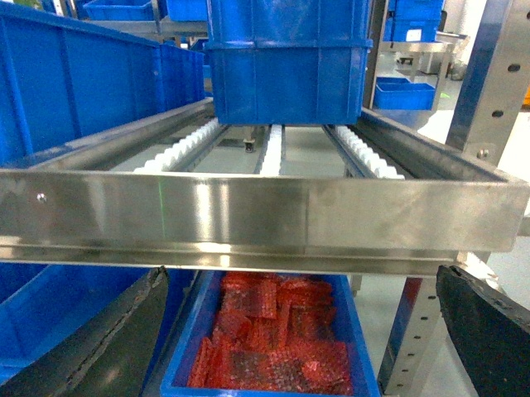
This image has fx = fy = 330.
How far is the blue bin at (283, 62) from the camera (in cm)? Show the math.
Physical size: about 32.1 cm
Opposite edges: (210, 62), (365, 62)
Size in the image = 365 - 210 = 155 px
Distance = focal length * physical size / size in the image = 330 * 32.1 / 155 = 68.3 cm
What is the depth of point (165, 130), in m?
0.652
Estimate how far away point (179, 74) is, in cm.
87.8
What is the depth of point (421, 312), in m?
0.540
